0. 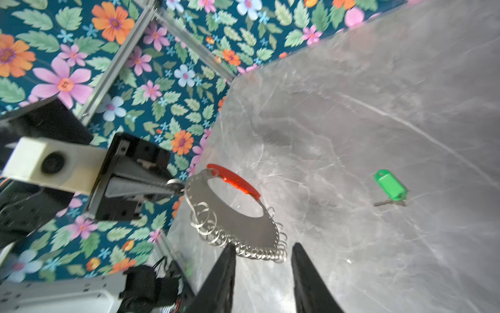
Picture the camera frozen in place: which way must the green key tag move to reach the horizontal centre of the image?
Left
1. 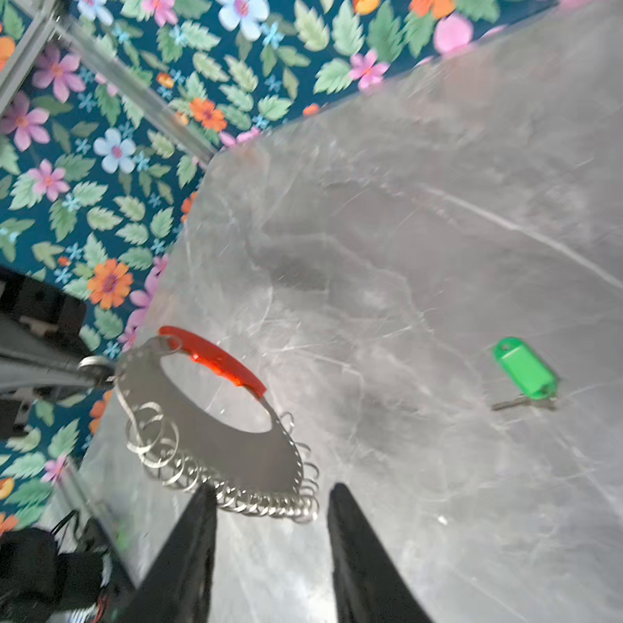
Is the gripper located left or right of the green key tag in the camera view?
Left
